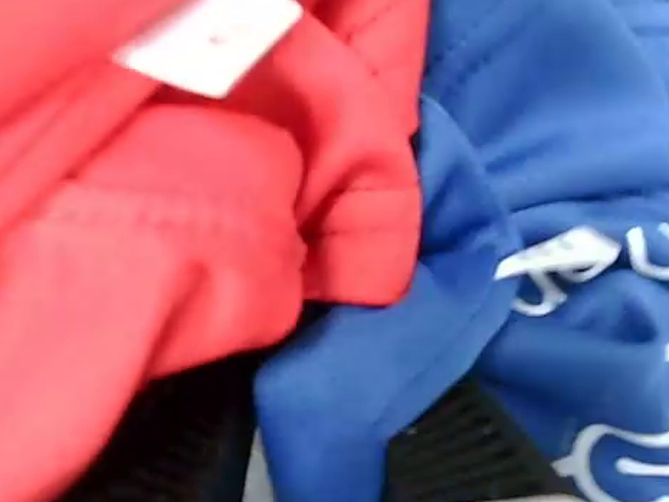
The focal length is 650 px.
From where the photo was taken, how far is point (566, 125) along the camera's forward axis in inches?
4.80

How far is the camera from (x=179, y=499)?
0.08 m

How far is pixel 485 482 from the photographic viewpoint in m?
0.09

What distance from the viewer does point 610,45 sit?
0.393ft

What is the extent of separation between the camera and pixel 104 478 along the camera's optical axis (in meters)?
0.09

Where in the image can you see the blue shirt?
[573,144]

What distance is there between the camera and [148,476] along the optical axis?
0.09m

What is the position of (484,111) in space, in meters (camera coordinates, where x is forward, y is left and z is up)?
(0.122, -0.028, 0.026)

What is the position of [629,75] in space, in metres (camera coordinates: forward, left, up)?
(0.121, -0.054, 0.032)

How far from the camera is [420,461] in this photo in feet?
0.29

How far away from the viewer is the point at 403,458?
90 mm

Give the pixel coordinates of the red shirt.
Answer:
(55, 101)
